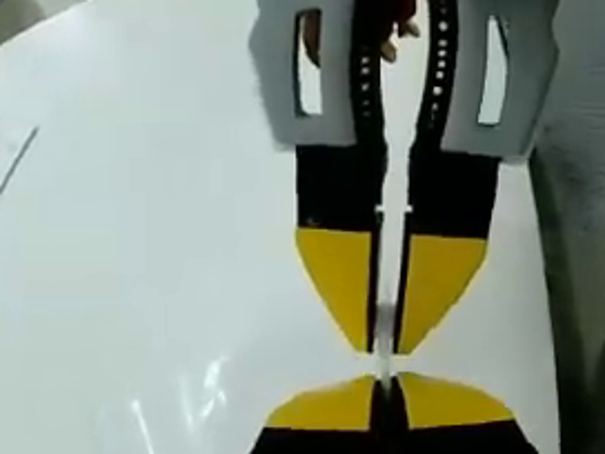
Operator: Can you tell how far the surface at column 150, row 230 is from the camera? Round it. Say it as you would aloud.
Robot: Thirty-six centimetres
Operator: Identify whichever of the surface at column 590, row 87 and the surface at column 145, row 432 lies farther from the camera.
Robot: The surface at column 145, row 432
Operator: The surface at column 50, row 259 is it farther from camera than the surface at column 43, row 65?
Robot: No
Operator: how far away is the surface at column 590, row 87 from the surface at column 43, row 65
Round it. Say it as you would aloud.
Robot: Eighty-six centimetres
